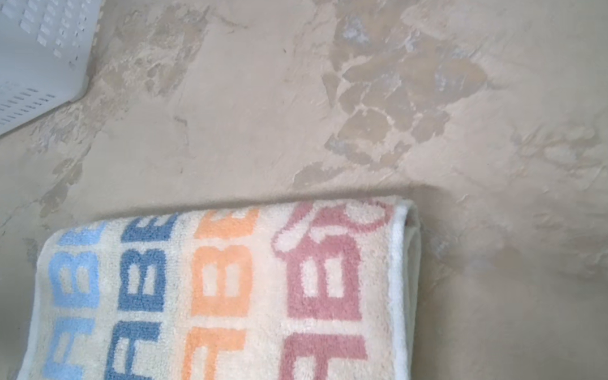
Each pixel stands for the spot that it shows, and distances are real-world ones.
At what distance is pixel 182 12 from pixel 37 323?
0.252 metres

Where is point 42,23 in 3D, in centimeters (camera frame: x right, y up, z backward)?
(-20.9, 12.5, -35.4)

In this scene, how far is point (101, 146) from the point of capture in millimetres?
351

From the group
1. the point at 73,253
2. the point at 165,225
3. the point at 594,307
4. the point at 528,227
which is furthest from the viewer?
the point at 73,253

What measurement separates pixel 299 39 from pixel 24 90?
0.824 feet

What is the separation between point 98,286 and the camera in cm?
26.3

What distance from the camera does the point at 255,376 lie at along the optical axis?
0.187 metres

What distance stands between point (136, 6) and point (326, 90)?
0.846 feet

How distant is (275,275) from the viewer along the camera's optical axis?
19.3cm

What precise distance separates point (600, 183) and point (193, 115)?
258 mm

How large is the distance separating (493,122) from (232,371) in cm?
17.3

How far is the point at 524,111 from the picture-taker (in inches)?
6.57

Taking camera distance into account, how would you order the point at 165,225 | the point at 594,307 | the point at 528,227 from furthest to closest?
the point at 165,225 > the point at 528,227 > the point at 594,307

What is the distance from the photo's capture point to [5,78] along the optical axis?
1.131 ft

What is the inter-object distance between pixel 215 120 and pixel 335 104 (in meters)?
0.096

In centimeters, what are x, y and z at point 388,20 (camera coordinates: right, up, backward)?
(5.1, 9.3, -22.9)

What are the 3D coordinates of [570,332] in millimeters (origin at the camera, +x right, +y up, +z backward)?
(101, -50, -130)

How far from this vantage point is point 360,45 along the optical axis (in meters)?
0.234

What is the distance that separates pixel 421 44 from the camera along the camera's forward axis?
21.1cm

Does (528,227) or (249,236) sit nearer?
(528,227)

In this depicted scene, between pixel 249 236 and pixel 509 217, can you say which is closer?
pixel 509 217

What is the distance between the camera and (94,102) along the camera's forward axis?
381mm

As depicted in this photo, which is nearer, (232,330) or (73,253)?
(232,330)
